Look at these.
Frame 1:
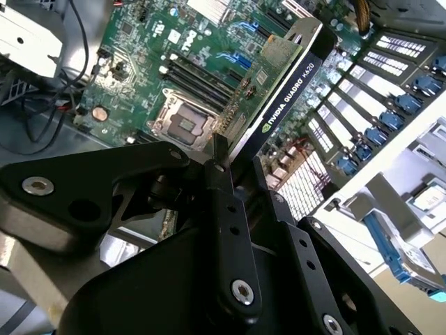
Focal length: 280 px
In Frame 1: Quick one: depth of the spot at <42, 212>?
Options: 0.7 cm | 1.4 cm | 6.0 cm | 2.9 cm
6.0 cm
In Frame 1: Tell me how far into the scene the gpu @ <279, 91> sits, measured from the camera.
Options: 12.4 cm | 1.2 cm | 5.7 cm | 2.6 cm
12.4 cm
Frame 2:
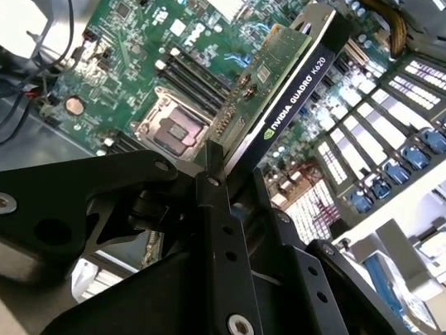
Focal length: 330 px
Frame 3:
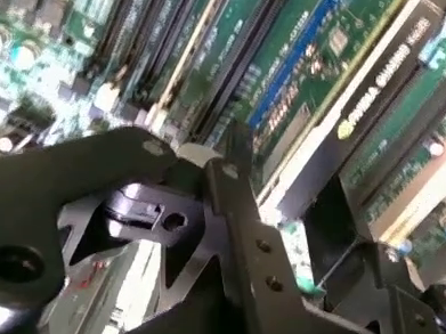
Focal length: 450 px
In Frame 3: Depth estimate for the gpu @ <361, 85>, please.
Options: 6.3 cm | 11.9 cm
11.9 cm
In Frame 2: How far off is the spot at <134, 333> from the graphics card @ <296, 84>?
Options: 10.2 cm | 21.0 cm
10.2 cm
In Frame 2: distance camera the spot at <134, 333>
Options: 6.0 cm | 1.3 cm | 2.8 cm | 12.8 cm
6.0 cm
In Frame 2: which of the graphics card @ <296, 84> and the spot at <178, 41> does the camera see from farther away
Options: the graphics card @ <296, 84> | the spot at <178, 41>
the spot at <178, 41>
